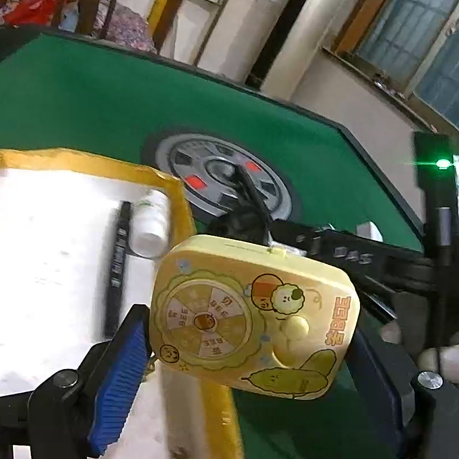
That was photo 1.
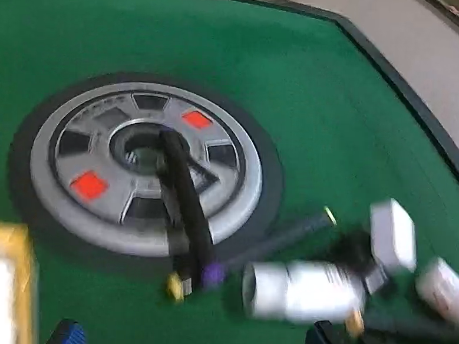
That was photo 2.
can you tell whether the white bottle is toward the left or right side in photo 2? right
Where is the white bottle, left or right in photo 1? left
